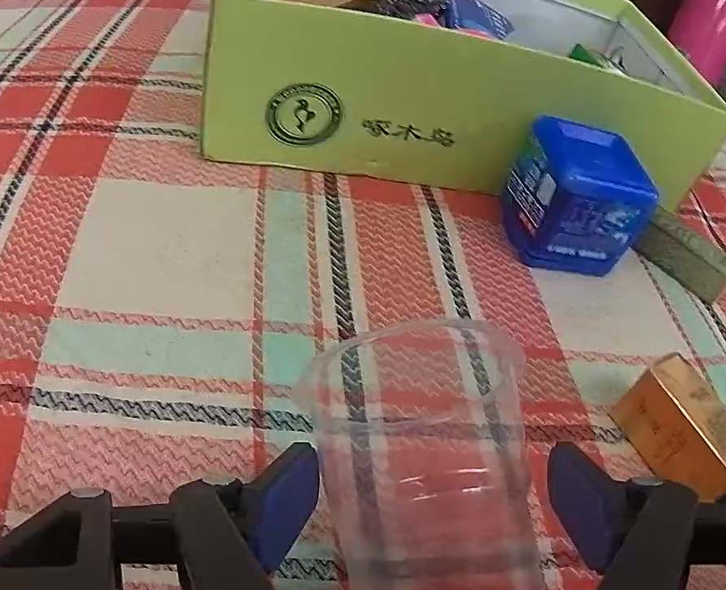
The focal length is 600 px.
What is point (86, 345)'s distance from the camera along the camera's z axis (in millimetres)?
199

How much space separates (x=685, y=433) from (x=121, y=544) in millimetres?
188

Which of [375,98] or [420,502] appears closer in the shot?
[420,502]

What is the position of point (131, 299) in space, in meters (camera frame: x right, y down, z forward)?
(-0.088, 0.001, 0.218)

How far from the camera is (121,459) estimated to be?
0.565 ft

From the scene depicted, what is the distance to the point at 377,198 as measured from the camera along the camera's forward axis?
28.7 cm

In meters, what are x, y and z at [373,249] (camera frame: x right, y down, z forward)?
(0.005, -0.020, 0.261)

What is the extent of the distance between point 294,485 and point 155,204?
0.173 m

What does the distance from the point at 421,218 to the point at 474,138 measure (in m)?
0.048

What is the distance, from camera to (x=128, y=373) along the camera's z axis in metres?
0.195

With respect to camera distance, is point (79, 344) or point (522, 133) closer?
point (79, 344)

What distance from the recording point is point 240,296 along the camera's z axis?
0.229 metres

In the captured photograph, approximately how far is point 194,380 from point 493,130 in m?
0.182

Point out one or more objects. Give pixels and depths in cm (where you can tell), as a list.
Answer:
- gold box (686, 432): 19.2 cm
- clear plastic cup (419, 408)
- green cardboard box (443, 108): 27.0 cm

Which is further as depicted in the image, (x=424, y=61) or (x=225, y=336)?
(x=424, y=61)

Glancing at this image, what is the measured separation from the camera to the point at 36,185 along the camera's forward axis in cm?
24.9

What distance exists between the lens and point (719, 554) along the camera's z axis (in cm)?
8.3

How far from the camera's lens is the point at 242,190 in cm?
27.2
